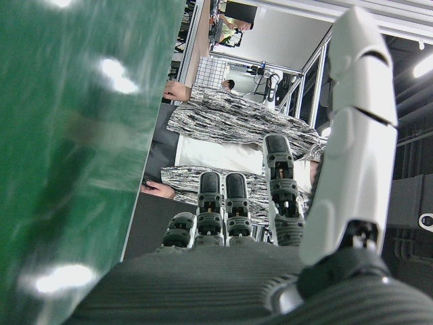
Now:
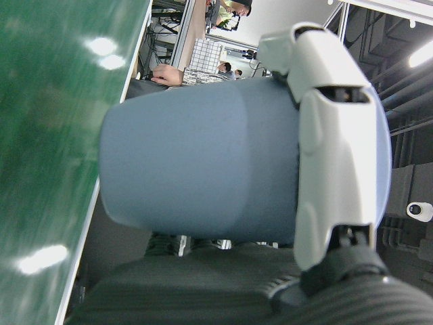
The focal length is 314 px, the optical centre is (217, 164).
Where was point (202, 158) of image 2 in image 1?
moved
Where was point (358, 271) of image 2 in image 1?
on the gripper
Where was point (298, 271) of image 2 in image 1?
on the gripper
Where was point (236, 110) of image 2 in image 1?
moved
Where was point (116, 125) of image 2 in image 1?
moved
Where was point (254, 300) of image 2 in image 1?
moved
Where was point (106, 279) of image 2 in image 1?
on the gripper
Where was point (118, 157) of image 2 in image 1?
moved
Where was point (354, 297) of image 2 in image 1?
on the gripper
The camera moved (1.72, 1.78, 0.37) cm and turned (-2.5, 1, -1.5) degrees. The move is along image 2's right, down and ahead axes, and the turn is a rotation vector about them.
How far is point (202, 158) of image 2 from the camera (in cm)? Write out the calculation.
Match in image 1: it moved, so can't triangulate
Depth ≈ 14.2 cm
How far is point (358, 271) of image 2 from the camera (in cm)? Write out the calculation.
Match in image 1: it moves with the camera, so can't triangulate
Depth ≈ 8.1 cm
